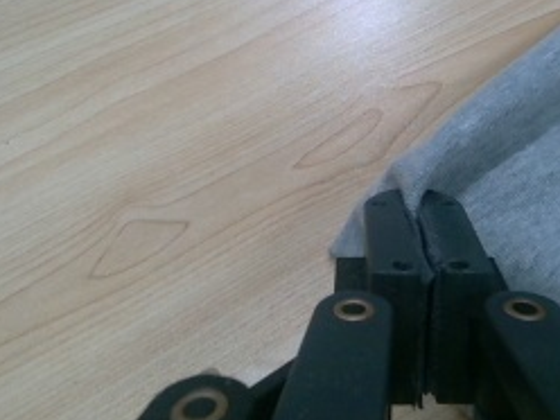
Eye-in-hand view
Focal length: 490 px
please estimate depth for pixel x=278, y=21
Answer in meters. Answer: roughly 0.202 meters
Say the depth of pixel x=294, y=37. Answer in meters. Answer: roughly 0.195 meters
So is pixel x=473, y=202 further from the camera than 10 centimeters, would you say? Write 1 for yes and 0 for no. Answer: 1
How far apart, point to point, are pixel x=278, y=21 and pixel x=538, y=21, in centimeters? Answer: roughly 10.4 centimeters
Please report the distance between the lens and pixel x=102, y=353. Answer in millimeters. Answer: roughly 140 millimeters
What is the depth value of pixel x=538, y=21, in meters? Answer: roughly 0.179 meters
